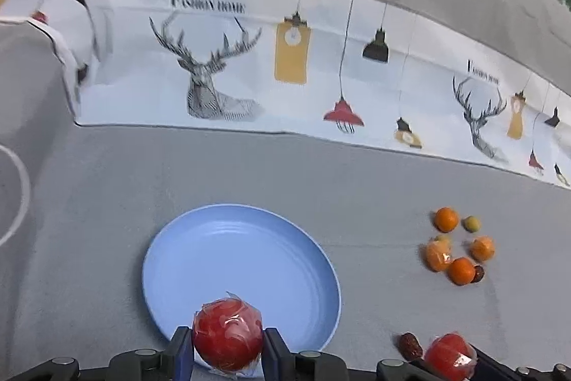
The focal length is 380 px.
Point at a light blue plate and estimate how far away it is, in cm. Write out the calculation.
Position in the image: (241, 257)
Endpoints: (142, 265), (338, 284)
Size in the image = √((338 − 142)² + (284 − 265)²) = 197 px
True size ≈ 19.8 cm
Depth = focal length × true size / size in the image = 380 × 19.8 / 197 = 38.2 cm
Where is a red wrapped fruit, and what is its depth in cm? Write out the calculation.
Position in the image: (228, 335)
Endpoints: (226, 297), (229, 372)
Size in the image = √((229 − 226)² + (372 − 297)²) = 75 px
True size ≈ 2.9 cm
Depth = focal length × true size / size in the image = 380 × 2.9 / 75 = 14.7 cm
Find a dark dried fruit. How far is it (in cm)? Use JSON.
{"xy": [411, 346], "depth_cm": 35.6}
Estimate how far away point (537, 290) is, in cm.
46.0
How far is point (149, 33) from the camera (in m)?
0.523
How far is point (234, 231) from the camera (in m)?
0.415
